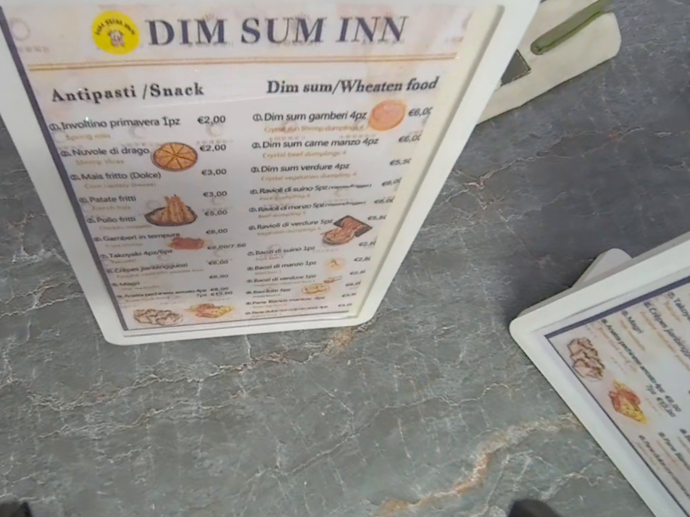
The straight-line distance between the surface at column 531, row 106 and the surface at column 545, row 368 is 19.2 cm.
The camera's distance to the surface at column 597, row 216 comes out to 40.7 cm.
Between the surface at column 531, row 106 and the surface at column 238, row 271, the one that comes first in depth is the surface at column 238, row 271.
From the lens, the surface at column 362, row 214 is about 23.1 cm away.
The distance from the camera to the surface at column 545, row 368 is 35.6 cm.
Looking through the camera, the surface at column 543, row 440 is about 34.8 cm away.
